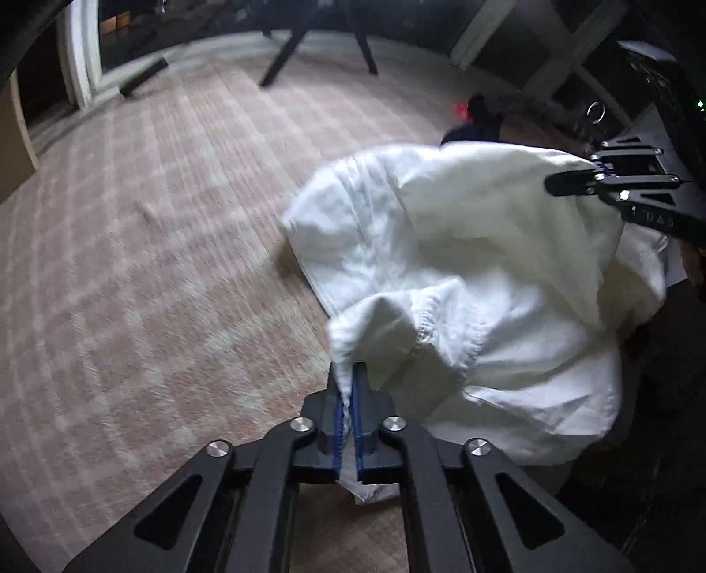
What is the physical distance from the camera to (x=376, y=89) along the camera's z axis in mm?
305

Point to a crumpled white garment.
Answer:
[463, 264]

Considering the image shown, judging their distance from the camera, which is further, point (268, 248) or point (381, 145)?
point (381, 145)

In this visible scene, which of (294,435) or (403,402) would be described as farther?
(403,402)

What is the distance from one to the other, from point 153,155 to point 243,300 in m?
0.175

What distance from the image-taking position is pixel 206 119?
7.99 inches

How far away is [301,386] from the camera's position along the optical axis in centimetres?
15.8

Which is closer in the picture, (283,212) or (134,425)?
(134,425)

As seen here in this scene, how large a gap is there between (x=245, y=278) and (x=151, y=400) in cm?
10.2

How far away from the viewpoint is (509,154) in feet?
0.402

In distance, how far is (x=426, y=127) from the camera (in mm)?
299

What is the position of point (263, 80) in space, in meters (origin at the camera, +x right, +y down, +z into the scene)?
(-0.105, -0.261, 0.234)

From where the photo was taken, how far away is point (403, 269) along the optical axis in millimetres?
176

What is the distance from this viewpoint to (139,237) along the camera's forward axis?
0.152 m

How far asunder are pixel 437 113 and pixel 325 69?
18.3 centimetres

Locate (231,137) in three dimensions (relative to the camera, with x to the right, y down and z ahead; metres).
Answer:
(-0.112, -0.151, 0.203)

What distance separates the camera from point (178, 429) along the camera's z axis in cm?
12.5

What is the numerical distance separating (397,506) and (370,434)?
0.407 feet
